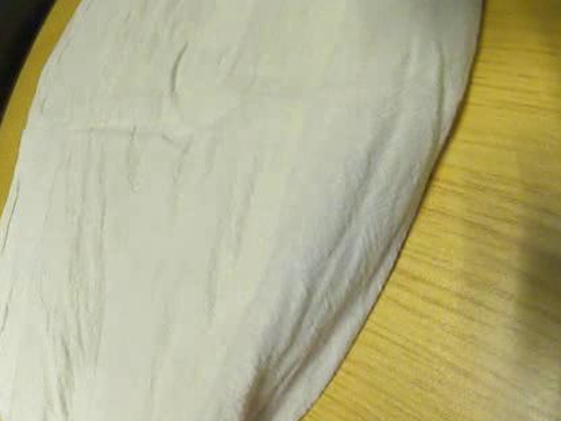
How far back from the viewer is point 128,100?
0.20 m

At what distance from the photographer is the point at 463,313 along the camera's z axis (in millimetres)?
87

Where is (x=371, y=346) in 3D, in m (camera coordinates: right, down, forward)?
(0.023, 0.036, 0.099)

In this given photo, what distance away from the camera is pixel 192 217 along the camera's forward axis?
5.77 inches

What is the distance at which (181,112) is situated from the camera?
0.551 ft

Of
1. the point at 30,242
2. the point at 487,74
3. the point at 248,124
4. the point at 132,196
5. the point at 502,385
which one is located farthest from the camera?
the point at 30,242

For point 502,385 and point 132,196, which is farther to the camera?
point 132,196

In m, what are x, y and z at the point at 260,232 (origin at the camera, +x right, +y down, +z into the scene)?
(-0.006, 0.007, 0.123)

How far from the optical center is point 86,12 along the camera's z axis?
0.32m

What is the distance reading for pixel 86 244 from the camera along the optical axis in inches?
7.65

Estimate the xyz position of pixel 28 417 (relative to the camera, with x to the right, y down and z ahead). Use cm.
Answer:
(-14.9, 13.2, 19.4)

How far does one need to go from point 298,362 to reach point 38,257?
20.8 centimetres

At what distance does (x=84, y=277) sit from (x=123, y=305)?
1.64 inches

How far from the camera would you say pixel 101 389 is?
0.16 m

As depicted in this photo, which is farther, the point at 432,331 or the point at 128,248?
the point at 128,248

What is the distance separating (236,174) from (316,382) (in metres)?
0.07

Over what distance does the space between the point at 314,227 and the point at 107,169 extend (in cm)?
13.0

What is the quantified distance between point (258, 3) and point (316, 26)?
41mm

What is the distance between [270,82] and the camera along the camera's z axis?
0.456 ft

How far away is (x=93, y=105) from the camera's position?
23.3 cm

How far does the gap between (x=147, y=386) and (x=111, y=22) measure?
26.5 cm

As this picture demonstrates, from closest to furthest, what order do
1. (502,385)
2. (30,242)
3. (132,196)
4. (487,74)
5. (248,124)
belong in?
(502,385) → (487,74) → (248,124) → (132,196) → (30,242)

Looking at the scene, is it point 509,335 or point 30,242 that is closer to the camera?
point 509,335
